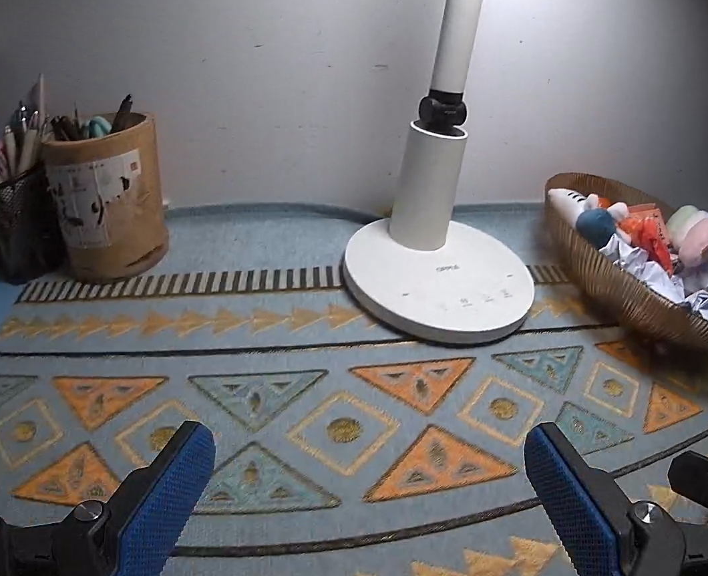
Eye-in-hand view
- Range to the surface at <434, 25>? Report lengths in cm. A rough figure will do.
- It's roughly 30 cm from the lens.
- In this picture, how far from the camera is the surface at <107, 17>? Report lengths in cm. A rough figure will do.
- That's 25 cm.
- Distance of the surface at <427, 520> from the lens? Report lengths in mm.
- Around 177 mm.
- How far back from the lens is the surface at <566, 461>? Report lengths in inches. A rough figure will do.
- About 3 in from the camera.
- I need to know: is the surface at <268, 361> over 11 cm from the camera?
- yep
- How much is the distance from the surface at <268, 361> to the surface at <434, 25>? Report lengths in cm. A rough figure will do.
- Approximately 31 cm.
